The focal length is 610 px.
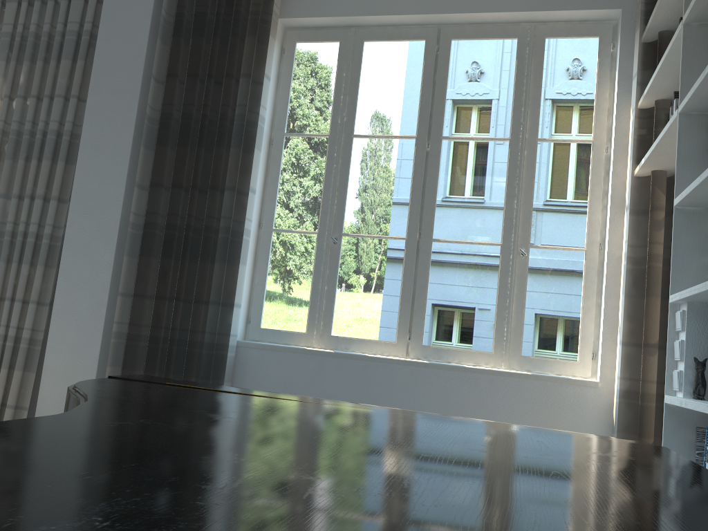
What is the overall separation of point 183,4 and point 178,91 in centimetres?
54

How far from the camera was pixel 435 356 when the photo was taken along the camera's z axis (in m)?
3.39

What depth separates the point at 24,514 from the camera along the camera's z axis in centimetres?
44

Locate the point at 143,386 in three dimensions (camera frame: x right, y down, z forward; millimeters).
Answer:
(-493, 264, 1435)

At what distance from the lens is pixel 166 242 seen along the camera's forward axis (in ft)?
11.9

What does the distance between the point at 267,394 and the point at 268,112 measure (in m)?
2.59

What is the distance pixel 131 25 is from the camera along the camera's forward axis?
391 cm

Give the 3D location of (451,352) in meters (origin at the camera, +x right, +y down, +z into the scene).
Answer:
(0.53, 0.44, 3.37)

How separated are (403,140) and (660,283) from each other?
159 centimetres

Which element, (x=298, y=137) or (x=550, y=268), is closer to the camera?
(x=550, y=268)

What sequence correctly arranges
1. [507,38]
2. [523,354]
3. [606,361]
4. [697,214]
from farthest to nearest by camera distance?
[507,38] → [523,354] → [606,361] → [697,214]

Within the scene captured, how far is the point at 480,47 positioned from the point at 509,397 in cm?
200

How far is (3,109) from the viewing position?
409 cm

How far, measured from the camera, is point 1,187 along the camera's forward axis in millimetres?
4002

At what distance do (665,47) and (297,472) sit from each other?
10.6ft

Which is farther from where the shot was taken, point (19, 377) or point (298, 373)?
point (19, 377)

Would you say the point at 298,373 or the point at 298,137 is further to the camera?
the point at 298,137

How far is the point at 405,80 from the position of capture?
3661 millimetres

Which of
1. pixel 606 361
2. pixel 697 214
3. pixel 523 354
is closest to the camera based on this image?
pixel 697 214

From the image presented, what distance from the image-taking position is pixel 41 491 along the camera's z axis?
496 mm

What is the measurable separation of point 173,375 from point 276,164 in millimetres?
1411

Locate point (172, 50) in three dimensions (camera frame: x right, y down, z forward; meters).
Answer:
(-1.12, -1.38, 3.79)

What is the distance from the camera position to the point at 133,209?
12.2ft
